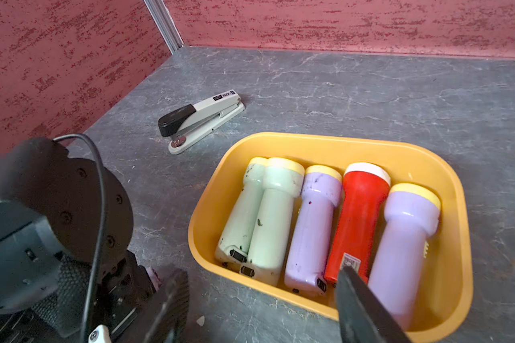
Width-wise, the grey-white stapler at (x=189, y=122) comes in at 5.6 cm.
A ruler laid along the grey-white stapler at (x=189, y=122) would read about 14.1 cm.
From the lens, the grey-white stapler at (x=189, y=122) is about 46.0 cm away.
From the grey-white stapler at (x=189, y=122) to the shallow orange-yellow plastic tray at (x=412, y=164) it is 33.3 cm.
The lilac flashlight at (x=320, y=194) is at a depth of 29.0 cm.
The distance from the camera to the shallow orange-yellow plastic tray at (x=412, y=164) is 27.5 cm.
